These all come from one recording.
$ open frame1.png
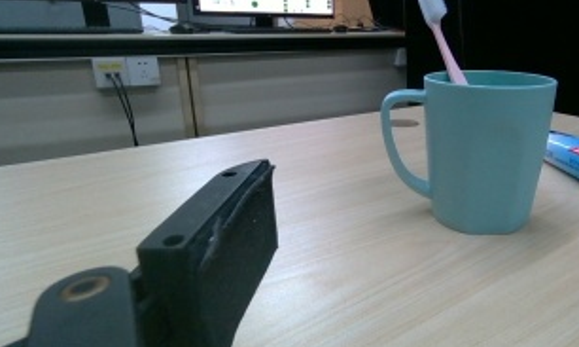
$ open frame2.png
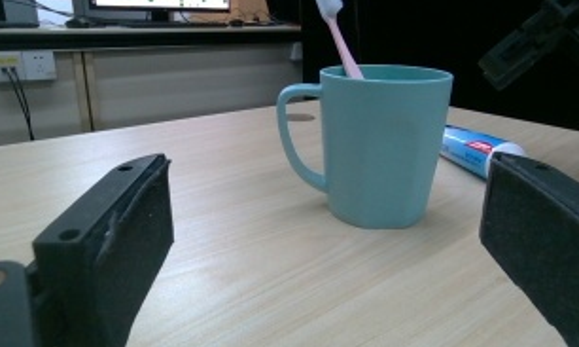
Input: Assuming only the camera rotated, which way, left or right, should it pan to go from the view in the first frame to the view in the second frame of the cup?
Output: right
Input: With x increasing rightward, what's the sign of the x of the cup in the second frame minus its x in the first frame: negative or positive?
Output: negative
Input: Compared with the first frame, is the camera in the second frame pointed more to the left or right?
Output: right
